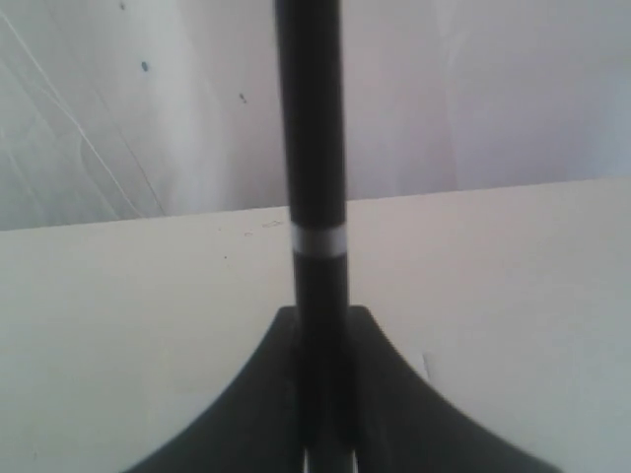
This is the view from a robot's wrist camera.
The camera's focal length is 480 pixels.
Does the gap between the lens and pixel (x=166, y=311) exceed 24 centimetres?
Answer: yep
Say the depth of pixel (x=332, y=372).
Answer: around 9.5 centimetres
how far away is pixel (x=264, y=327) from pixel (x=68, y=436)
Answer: around 17.1 centimetres
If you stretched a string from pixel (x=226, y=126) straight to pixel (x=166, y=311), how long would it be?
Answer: around 23.3 centimetres
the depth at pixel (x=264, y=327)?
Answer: around 41.6 centimetres
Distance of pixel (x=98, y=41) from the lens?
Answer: around 54.9 centimetres
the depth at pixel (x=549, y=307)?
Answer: around 36.4 centimetres
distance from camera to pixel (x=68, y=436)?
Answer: around 38.2 centimetres
